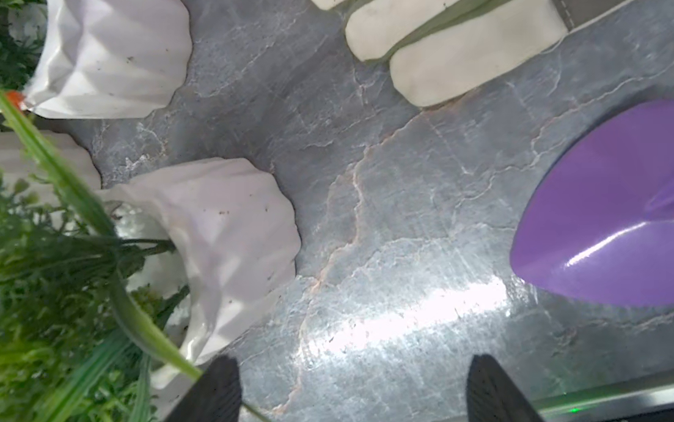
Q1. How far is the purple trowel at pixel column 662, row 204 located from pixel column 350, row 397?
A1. ~0.181 metres

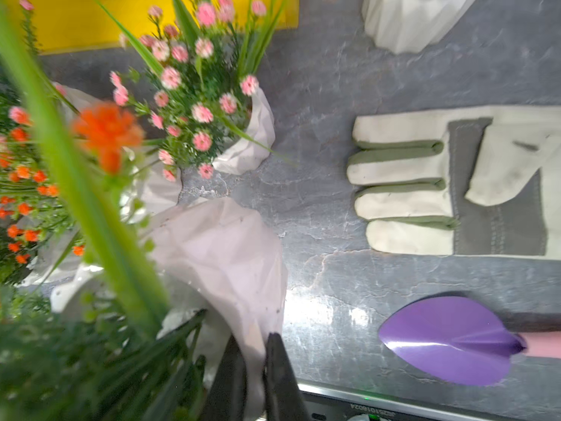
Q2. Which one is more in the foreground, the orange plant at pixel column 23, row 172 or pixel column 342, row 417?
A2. the orange plant at pixel column 23, row 172

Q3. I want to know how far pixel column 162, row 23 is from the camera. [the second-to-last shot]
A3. ~0.220 metres

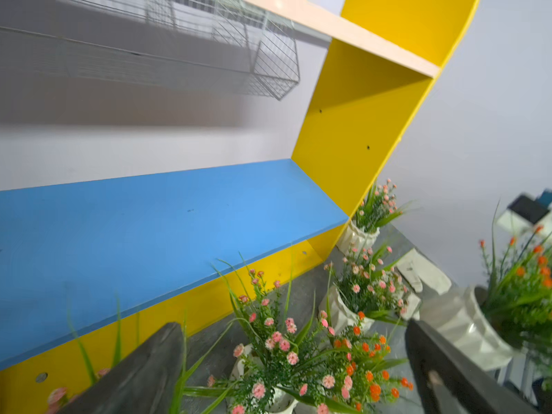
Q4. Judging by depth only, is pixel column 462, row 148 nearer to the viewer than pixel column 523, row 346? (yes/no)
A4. no

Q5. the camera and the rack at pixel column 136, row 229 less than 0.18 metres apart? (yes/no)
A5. no

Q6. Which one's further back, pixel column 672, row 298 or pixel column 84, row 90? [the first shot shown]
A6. pixel column 84, row 90

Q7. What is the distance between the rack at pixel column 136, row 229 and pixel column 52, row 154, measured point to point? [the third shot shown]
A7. ~0.304 metres

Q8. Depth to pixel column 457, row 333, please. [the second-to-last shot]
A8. ~0.262 metres

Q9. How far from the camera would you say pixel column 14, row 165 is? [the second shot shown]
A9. ~0.154 metres

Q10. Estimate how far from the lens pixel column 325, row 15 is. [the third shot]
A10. ~0.157 metres

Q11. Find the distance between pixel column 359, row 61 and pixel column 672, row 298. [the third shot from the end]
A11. ~0.169 metres

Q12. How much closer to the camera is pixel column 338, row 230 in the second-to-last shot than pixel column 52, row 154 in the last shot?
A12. 0.169 metres

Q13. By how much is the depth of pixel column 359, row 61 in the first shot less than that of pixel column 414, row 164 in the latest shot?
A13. 0.505 metres

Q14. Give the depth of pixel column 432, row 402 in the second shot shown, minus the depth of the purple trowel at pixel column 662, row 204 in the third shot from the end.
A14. 0.123 metres

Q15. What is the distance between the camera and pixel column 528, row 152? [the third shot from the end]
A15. ~0.189 metres

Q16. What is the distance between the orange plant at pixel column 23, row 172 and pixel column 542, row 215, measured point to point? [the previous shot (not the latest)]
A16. ~0.425 metres

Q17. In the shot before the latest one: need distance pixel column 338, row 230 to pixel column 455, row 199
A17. ~0.111 metres

